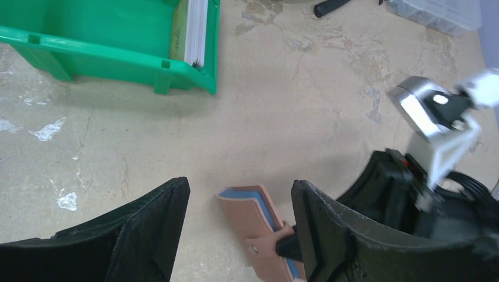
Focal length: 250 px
The green bin located at (65, 47): left or right of the hand?
=> Left.
Approach-axis distance from fingertips to the green bin located at (65, 47), please. Report lengths in cm. No need to be exact.
=> 9 centimetres.
